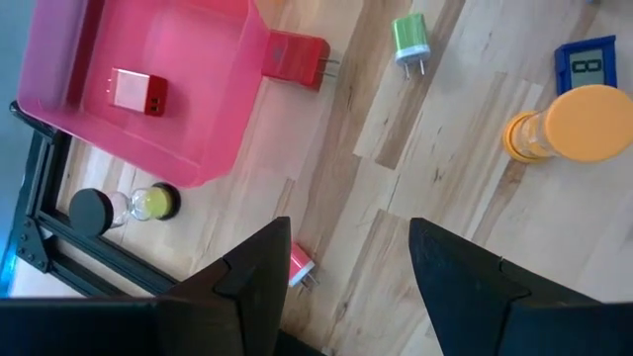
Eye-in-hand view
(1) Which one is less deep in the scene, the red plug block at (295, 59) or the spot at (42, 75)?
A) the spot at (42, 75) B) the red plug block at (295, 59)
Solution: B
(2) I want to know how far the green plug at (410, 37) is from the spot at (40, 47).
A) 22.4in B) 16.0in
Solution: B
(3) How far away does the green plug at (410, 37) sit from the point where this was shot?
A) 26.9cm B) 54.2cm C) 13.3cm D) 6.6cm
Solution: A
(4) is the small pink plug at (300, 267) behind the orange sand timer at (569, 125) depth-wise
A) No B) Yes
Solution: B
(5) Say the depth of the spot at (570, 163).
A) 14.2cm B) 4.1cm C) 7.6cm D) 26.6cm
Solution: D
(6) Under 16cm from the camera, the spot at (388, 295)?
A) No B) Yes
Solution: A
